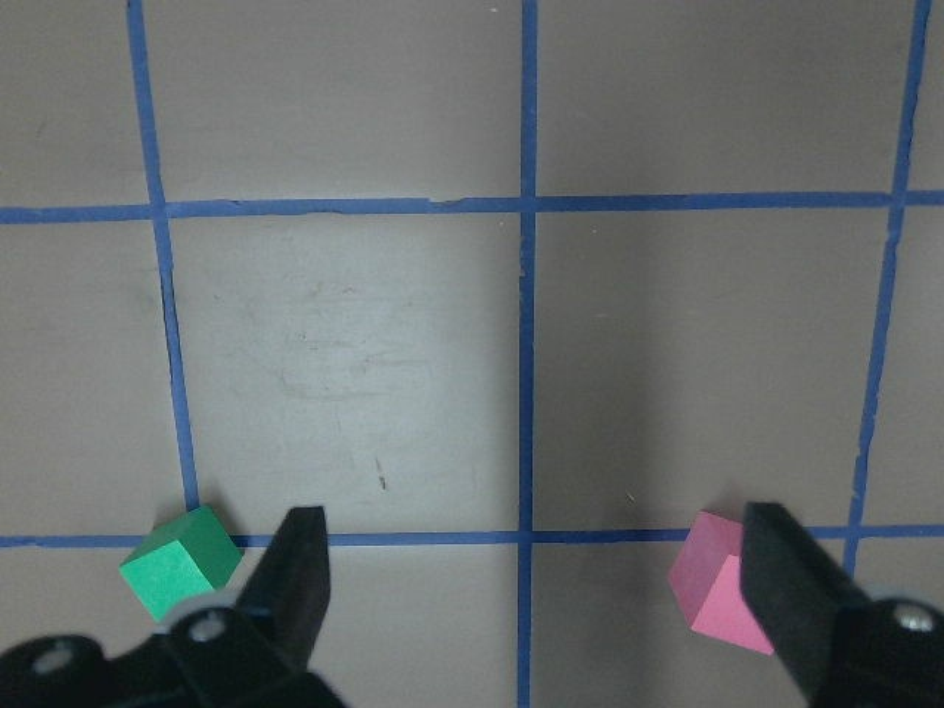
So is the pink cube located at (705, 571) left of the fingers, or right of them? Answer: Right
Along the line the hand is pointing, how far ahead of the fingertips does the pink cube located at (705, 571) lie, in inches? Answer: Roughly 10.8 in
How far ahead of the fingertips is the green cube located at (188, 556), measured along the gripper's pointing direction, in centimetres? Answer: Roughly 26.2 cm
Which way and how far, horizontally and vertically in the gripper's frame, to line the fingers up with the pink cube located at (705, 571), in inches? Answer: Right by 5.1 in, then down by 6.6 in
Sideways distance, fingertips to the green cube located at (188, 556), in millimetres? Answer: Left by 211 mm
